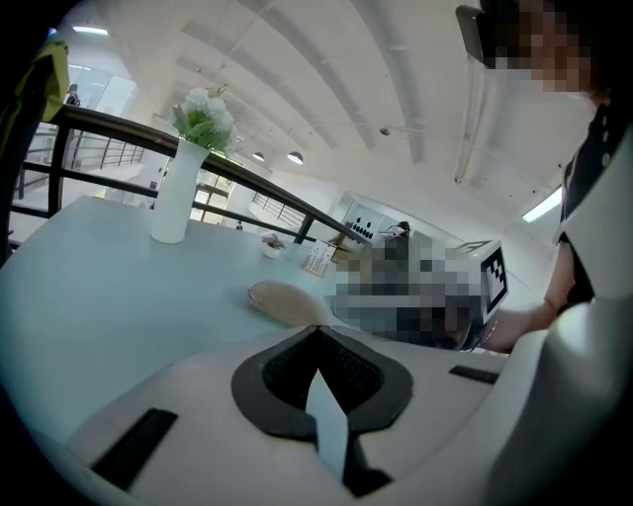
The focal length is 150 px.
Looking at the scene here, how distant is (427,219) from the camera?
2899 mm

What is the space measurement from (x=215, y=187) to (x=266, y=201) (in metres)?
1.992

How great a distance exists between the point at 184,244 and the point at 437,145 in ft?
12.983

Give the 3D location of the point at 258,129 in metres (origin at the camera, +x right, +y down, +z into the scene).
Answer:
(-2.052, -4.251, 4.121)

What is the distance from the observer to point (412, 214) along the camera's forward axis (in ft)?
10.142

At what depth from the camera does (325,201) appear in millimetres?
4533

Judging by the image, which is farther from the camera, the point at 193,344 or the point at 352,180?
the point at 352,180

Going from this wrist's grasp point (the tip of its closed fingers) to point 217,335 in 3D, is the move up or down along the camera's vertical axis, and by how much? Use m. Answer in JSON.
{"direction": "down", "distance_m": 0.065}

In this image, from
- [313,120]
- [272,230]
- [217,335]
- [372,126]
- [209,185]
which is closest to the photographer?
[217,335]

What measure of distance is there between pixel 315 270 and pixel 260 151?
6.323 metres

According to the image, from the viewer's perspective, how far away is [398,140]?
274.7cm

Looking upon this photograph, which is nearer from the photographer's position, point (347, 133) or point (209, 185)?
point (347, 133)

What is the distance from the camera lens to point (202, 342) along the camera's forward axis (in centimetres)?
14.7

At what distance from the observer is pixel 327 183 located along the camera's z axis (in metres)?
4.526

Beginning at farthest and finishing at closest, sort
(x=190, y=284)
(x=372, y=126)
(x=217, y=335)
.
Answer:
(x=372, y=126)
(x=190, y=284)
(x=217, y=335)

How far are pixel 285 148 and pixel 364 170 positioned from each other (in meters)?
3.210

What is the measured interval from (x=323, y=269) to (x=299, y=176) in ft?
17.678

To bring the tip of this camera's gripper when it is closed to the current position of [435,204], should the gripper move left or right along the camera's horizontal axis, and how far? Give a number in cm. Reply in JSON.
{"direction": "right", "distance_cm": 271.1}

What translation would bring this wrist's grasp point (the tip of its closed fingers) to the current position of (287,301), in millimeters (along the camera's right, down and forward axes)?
(-70, 50, 183)

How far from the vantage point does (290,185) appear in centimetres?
527.5

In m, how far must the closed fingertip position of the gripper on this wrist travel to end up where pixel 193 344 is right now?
0.179

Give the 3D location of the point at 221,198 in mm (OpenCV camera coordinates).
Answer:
(-3575, -1986, 4773)

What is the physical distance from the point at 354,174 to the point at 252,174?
407.0 cm

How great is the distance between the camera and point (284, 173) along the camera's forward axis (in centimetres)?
551.5

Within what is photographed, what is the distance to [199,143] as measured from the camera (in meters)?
0.224

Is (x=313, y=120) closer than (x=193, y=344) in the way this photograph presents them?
No

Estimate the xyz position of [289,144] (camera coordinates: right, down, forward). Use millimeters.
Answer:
(-1025, -3887, 4666)
